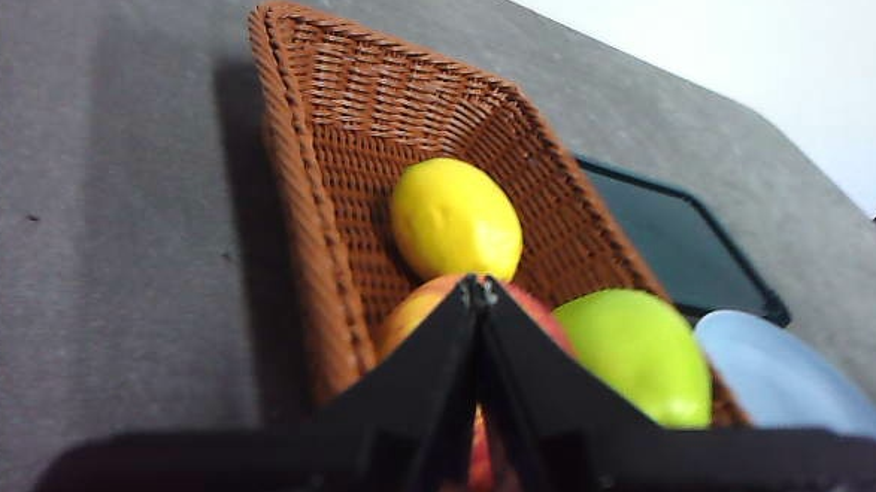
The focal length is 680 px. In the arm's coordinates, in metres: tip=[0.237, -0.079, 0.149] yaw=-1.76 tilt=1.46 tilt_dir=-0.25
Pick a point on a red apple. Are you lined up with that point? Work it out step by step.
Red apple: pixel (388, 333)
Spot straight below the gripper: below the picture
Error right in the picture ≈ 0.010 m
Error up in the picture ≈ 0.069 m
Picture right, in the arm's axes = (cos(yaw), sin(yaw)) = (cos(-1.76), sin(-1.76)) = (-0.188, -0.982)
Picture up, in the arm's axes = (-sin(yaw), cos(yaw)) = (0.982, -0.188)
Move = error right × picture right + error up × picture up = 0.010 × (-0.188, -0.982) + 0.069 × (0.982, -0.188) = (0.066, -0.023) m
Goal = tip + move = (0.237, -0.079) + (0.066, -0.023) = (0.303, -0.102) m
Distance to move = √(0.066² + (-0.023)²) = 0.070 m
Lined up (within 0.02 m)? 0.070 ≥ 0.02, so no
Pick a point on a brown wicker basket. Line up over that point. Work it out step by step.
Brown wicker basket: pixel (363, 102)
Spot straight below the gripper: below the picture
Error right in the picture ≈ -0.022 m
Error up in the picture ≈ 0.277 m
Picture right, in the arm's axes = (cos(yaw), sin(yaw)) = (cos(-1.76), sin(-1.76)) = (-0.188, -0.982)
Picture up, in the arm's axes = (-sin(yaw), cos(yaw)) = (0.982, -0.188)
Move = error right × picture right + error up × picture up = -0.022 × (-0.188, -0.982) + 0.277 × (0.982, -0.188) = (0.276, -0.030) m
Goal = tip + move = (0.237, -0.079) + (0.276, -0.030) = (0.513, -0.109) m
Distance to move = √(0.276² + (-0.030)²) = 0.278 m
Already lined up (within 0.02 m)? 0.278 ≥ 0.02, so no
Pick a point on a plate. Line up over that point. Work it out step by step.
Plate: pixel (787, 385)
Spot straight below the gripper: below the picture
Error right in the picture ≈ 0.324 m
Error up in the picture ≈ 0.242 m
Picture right, in the arm's axes = (cos(yaw), sin(yaw)) = (cos(-1.76), sin(-1.76)) = (-0.188, -0.982)
Picture up, in the arm's axes = (-sin(yaw), cos(yaw)) = (0.982, -0.188)
Move = error right × picture right + error up × picture up = 0.324 × (-0.188, -0.982) + 0.242 × (0.982, -0.188) = (0.177, -0.364) m
Goal = tip + move = (0.237, -0.079) + (0.177, -0.364) = (0.414, -0.443) m
Distance to move = √(0.177² + (-0.364)²) = 0.405 m
Already lined up (within 0.02 m)? 0.405 ≥ 0.02, so no
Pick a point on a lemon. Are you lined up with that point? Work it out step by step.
Lemon: pixel (455, 224)
Spot straight below the gripper: below the picture
Error right in the picture ≈ 0.032 m
Error up in the picture ≈ 0.150 m
Picture right, in the arm's axes = (cos(yaw), sin(yaw)) = (cos(-1.76), sin(-1.76)) = (-0.188, -0.982)
Picture up, in the arm's axes = (-sin(yaw), cos(yaw)) = (0.982, -0.188)
Move = error right × picture right + error up × picture up = 0.032 × (-0.188, -0.982) + 0.150 × (0.982, -0.188) = (0.141, -0.060) m
Goal = tip + move = (0.237, -0.079) + (0.141, -0.060) = (0.378, -0.139) m
Distance to move = √(0.141² + (-0.060)²) = 0.153 m
Lined up (within 0.02 m)? 0.153 ≥ 0.02, so no
